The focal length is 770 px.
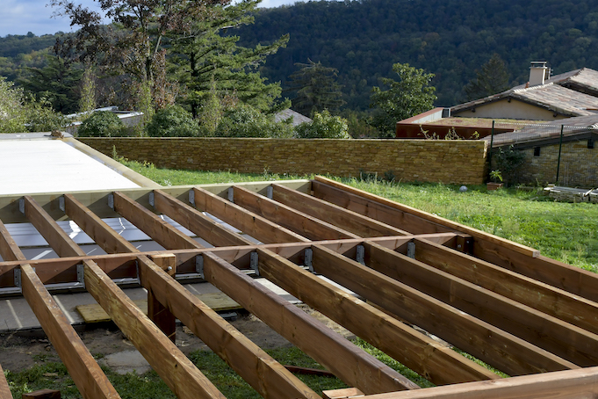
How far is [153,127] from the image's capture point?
21070 millimetres

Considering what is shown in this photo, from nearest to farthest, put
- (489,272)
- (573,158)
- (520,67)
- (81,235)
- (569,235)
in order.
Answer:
(489,272)
(81,235)
(569,235)
(573,158)
(520,67)

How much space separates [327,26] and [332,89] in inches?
413

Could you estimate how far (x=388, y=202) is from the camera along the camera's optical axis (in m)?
8.33

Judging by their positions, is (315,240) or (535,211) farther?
(535,211)

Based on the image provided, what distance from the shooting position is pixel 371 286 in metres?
5.76

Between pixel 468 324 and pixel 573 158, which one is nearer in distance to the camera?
pixel 468 324

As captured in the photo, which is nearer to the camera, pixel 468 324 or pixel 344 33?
pixel 468 324

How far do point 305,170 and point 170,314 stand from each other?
567 inches

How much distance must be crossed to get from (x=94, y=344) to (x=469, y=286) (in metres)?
3.06

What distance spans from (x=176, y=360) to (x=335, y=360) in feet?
3.06

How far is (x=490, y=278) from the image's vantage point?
615 centimetres

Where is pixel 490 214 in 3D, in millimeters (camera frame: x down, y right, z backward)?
(245, 3120, -13644)

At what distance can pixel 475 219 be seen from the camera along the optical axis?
41.5 feet

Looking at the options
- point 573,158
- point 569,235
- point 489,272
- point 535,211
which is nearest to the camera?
point 489,272

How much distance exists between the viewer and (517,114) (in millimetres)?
36430

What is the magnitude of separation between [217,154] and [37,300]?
1515 cm

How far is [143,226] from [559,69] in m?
59.2

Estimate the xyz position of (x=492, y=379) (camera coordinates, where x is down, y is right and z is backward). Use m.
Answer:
(0.93, 0.97, -4.20)

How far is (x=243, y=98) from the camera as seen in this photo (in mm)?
36092

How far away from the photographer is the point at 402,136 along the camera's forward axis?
36188 millimetres

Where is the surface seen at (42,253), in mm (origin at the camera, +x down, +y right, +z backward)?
(595, -2812, -8089)

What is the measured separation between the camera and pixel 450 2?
7138cm
